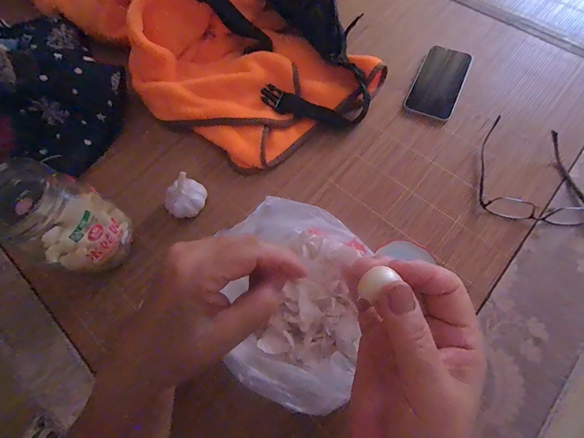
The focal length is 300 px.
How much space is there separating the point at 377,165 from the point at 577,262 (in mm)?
273

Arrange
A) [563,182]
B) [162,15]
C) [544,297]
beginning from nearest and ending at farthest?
[544,297], [563,182], [162,15]

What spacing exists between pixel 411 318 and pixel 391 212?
0.28 m

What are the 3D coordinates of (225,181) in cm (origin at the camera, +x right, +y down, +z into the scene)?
(-9.9, -5.7, 44.6)

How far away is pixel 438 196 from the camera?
16.32 inches

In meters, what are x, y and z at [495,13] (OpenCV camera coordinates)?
(0.372, -0.375, 0.546)

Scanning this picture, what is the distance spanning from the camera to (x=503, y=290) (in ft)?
1.20

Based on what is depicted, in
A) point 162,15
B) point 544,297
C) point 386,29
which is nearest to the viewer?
point 544,297

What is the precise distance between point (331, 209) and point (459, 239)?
170 millimetres

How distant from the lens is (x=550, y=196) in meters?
0.40

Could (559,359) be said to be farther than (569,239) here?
No

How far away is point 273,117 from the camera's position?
45.7cm

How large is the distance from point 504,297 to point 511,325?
32 mm

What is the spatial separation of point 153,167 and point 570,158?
61.1cm

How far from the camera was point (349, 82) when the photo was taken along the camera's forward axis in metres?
0.47

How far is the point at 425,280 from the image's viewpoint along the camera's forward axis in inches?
6.87

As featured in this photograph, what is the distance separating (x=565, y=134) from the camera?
0.44 meters

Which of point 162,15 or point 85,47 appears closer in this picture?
point 162,15

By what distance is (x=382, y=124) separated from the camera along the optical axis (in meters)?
0.47

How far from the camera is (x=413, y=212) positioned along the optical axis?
408 millimetres

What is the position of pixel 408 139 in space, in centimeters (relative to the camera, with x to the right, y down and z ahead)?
(17.7, -12.1, 45.6)

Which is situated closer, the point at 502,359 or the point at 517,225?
the point at 502,359

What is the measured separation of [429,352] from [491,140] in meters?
0.41
